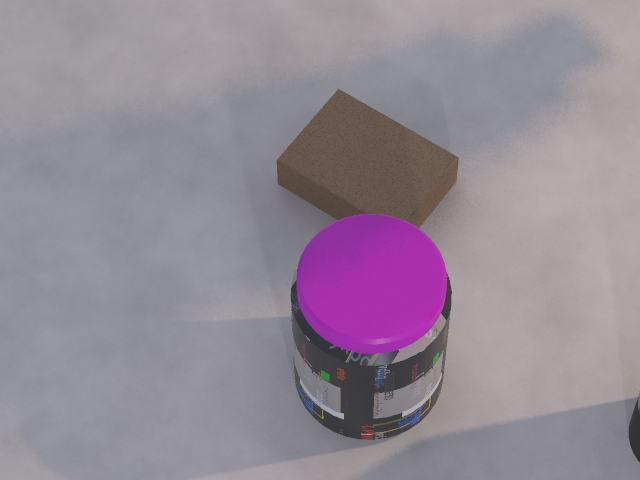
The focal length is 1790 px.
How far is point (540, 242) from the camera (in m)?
1.124
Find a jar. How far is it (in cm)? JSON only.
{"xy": [370, 326], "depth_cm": 95.6}
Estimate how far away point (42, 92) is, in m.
1.188
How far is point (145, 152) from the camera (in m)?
1.162
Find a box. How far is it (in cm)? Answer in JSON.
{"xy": [365, 164], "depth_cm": 112.0}
